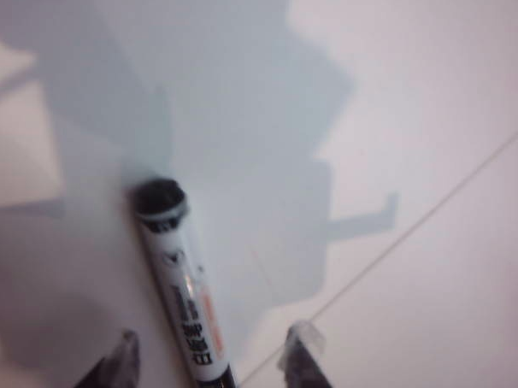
For alignment with the black marker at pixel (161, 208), is a left correction of the hand required?
A) No
B) Yes
-> B
wrist camera vertical offset from the gripper's centerline to the black marker
-> Up by 1.2 centimetres.
Depth estimate for the black marker, please.
A) 12.0 centimetres
B) 6.0 centimetres
C) 3.0 centimetres
-> A
